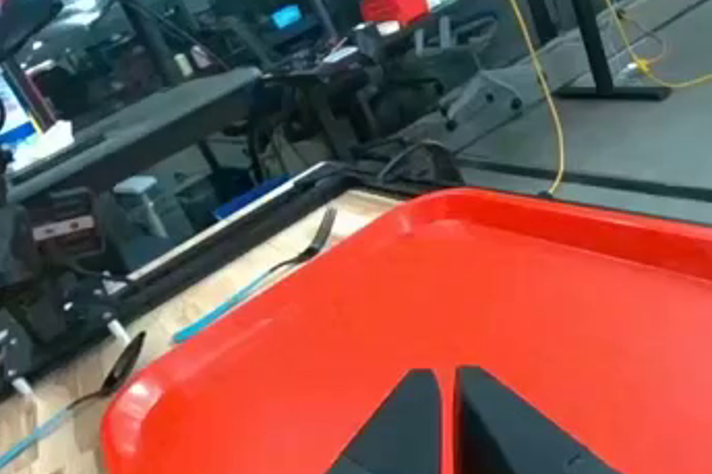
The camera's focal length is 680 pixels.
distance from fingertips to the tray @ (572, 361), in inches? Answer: The gap is 10.9in.
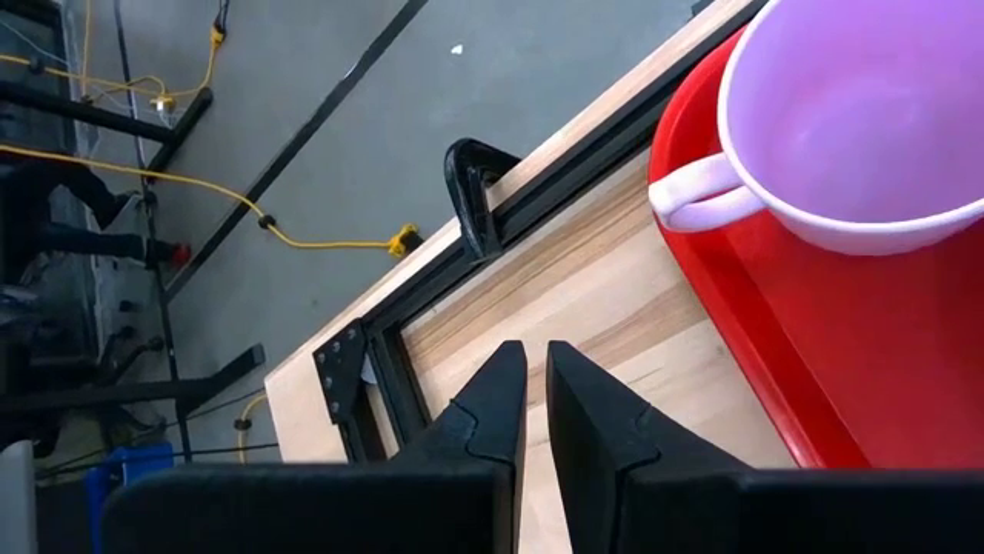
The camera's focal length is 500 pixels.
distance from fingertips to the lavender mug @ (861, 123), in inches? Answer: The gap is 7.6in.
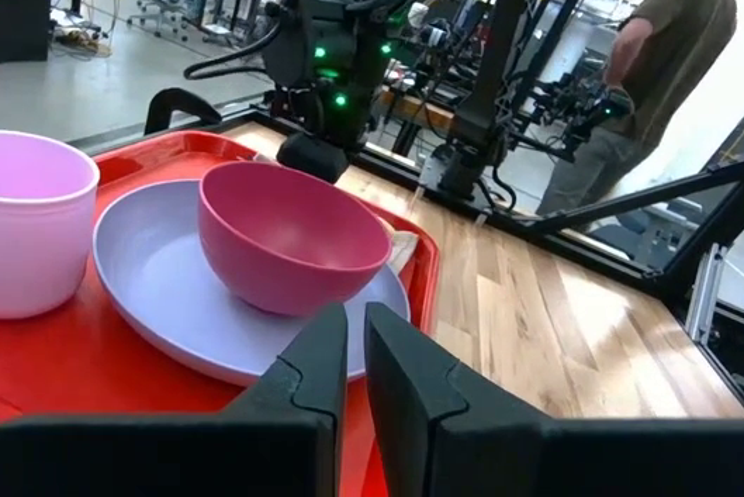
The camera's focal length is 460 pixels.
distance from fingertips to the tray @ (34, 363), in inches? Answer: The gap is 9.3in.
